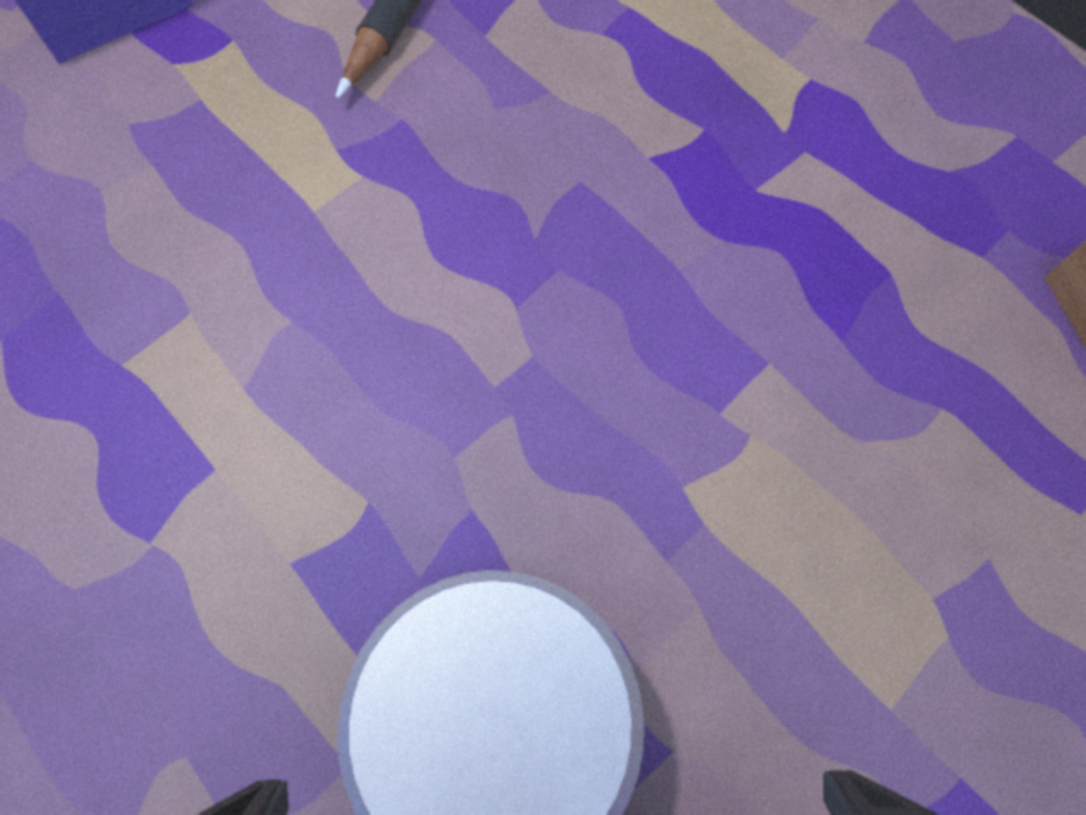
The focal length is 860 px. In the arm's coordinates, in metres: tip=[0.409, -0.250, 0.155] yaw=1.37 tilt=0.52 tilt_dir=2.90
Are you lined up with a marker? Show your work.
Marker: pixel (375, 38)
Where the gripper would land: (546, 773)
Gap right in the picture ≈ -0.064 m
Gap up in the picture ≈ 0.277 m
Picture right, in the arm's axes = (cos(yaw), sin(yaw)) = (cos(1.37), sin(1.37)) = (0.199, 0.980)
Picture up, in the arm's axes = (-sin(yaw), cos(yaw)) = (-0.980, 0.199)
Move = gap right × picture right + gap up × picture up = -0.064 × (0.199, 0.980) + 0.277 × (-0.980, 0.199) = (-0.284, -0.008) m
Target = tip + move = (0.409, -0.250) + (-0.284, -0.008) = (0.125, -0.258) m
Distance to move = √((-0.284)² + (-0.008)²) = 0.284 m
Lined up (within 0.02 m)? 0.284 ≥ 0.02, so no
